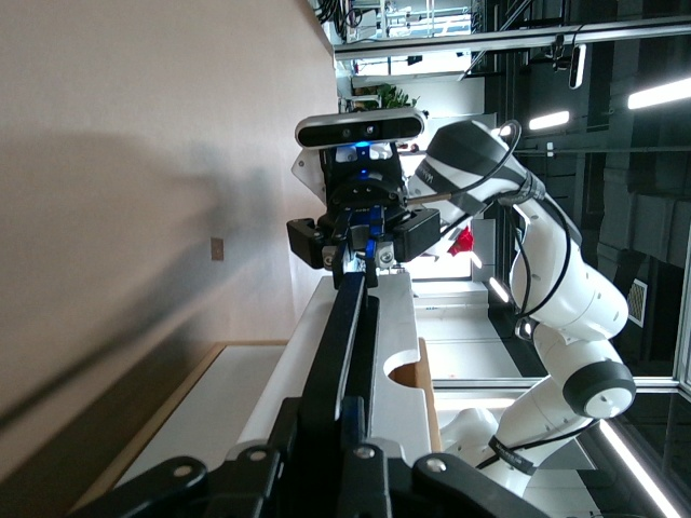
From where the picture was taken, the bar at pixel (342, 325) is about 7.7 in away.
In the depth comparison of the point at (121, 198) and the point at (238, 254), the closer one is the point at (121, 198).
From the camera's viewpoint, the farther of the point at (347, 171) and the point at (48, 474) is the point at (347, 171).
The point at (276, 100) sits 26.7 in from the camera.
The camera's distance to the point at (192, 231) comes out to 15.0 in.
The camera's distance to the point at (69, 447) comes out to 9.1 in.
